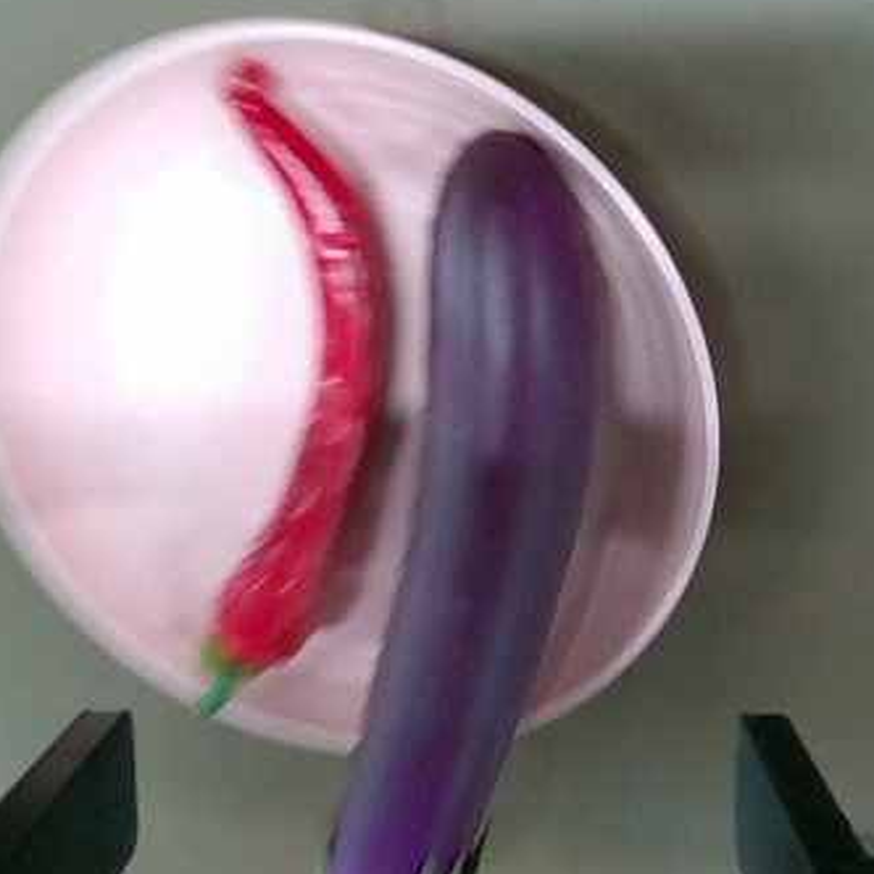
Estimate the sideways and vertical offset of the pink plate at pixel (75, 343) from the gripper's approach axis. 10.7 cm to the left / 5.4 cm up.
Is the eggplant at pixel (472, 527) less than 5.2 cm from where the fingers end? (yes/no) No.
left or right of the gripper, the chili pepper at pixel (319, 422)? Left.
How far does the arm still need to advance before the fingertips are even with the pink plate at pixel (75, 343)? 12.0 cm.
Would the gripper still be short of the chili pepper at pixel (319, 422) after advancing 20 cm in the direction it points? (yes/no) No.
